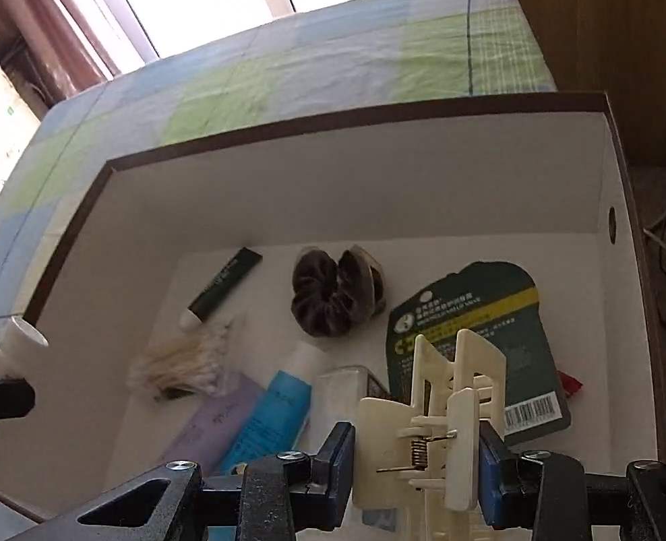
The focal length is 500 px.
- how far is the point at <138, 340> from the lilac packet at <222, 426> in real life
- roughly 12.0 cm
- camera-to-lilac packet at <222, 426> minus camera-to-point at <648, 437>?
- roughly 15.6 cm
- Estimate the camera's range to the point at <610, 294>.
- roughly 24.8 cm
